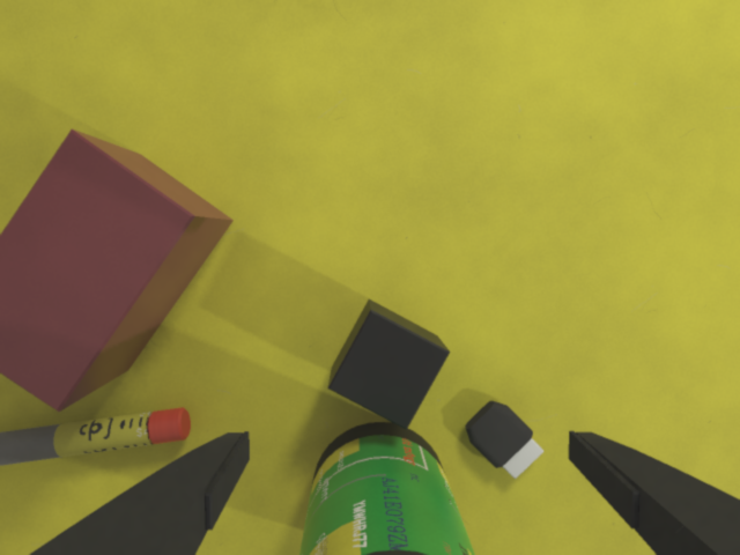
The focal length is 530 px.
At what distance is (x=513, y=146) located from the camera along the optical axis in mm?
218

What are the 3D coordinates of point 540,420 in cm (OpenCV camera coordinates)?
(7.3, 6.1, 22.8)

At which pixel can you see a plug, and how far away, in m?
[503, 438], 0.219 m

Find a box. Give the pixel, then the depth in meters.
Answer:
(95, 266), 0.165 meters

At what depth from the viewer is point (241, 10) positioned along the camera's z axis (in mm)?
211

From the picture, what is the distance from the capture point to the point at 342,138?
0.22m

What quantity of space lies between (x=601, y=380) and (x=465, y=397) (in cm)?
5.9

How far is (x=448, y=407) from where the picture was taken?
22.7cm

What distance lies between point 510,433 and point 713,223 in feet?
0.40

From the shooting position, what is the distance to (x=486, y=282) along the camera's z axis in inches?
8.77

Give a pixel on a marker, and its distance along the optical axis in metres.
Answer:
(94, 436), 0.211 metres

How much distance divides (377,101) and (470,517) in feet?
0.59

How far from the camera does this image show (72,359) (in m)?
0.17

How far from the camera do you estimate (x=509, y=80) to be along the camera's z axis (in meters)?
0.22

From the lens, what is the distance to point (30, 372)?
16.7 cm

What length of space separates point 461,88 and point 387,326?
102 millimetres

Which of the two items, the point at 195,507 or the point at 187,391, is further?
the point at 187,391

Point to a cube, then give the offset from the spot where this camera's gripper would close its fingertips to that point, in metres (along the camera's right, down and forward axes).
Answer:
(387, 364), offset (-0.003, -0.009, 0.062)

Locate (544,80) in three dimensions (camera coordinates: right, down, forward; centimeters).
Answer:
(7.1, -8.0, 21.6)

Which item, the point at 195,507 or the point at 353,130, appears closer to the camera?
the point at 195,507

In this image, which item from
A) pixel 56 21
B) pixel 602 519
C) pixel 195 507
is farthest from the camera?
pixel 602 519
